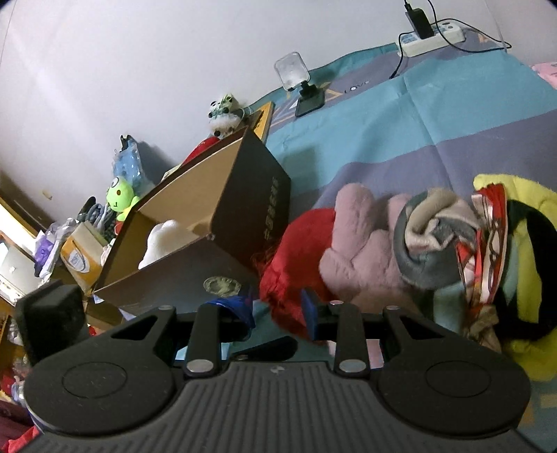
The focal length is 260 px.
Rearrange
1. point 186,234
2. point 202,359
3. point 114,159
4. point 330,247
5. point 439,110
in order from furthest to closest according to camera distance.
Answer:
point 114,159, point 186,234, point 439,110, point 330,247, point 202,359

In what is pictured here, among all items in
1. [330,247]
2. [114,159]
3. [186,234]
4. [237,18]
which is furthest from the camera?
[114,159]

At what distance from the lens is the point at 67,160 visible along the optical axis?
0.944m

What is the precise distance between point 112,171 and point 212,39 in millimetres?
761

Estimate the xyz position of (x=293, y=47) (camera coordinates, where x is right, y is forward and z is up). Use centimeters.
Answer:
(3.7, 54.2, 45.5)

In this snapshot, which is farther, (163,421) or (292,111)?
(292,111)

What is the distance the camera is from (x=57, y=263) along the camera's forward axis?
2.607 feet

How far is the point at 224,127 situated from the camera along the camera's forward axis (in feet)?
2.225

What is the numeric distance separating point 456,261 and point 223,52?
70.4cm

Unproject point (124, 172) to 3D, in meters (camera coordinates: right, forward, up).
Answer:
(-0.568, 0.820, 0.202)

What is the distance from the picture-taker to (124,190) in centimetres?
72.0

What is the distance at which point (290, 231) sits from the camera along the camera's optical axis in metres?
0.219

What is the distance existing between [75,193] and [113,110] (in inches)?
29.32

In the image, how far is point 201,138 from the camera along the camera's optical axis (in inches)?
31.91

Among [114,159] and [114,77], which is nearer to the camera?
[114,77]

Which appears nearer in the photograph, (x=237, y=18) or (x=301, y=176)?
(x=301, y=176)

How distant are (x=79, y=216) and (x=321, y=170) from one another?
97.4cm

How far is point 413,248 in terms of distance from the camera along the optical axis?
143mm

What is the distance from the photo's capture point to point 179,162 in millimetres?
902

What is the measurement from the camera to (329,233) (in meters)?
0.208

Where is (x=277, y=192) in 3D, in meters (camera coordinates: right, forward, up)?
(-0.001, 0.327, 0.044)

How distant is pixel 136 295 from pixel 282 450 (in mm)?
345

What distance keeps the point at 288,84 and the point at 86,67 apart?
0.723 meters
